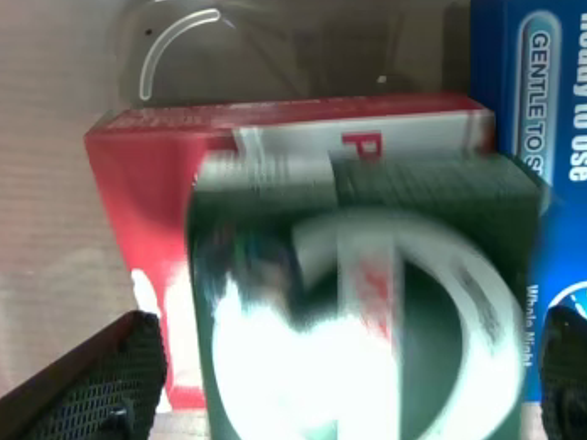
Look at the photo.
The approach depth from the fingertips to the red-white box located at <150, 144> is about 3.1 cm.
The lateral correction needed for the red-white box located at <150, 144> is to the left.
